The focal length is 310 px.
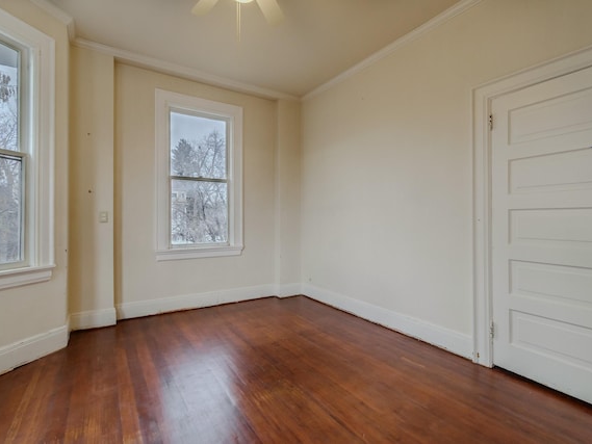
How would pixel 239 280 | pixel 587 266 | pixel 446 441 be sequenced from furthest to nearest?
pixel 239 280 > pixel 587 266 > pixel 446 441

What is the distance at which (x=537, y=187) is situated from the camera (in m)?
2.11

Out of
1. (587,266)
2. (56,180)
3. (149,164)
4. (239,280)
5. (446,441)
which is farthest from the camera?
(239,280)

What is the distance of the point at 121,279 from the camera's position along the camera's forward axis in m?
3.44

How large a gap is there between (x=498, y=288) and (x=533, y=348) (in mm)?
441

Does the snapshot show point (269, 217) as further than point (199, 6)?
Yes

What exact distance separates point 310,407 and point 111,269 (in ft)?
8.37

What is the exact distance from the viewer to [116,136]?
11.1 feet

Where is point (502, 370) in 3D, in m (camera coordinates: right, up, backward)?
(1.54, -1.11, -2.29)

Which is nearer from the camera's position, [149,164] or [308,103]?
[149,164]

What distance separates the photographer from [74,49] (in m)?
3.06

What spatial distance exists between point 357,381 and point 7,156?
3.16 metres

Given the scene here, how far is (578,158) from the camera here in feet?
6.29

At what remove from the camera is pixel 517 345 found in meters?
2.22

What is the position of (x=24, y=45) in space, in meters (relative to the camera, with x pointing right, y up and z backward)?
(-2.18, 1.42, -2.47)

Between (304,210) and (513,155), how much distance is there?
108 inches

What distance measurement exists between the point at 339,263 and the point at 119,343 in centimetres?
249

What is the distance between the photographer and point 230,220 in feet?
13.6

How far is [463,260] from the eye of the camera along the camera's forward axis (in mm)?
2533

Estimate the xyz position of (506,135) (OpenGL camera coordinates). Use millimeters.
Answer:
(1554, 639, -2263)

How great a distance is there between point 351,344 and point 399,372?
1.89ft

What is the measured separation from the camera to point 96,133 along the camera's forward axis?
319cm
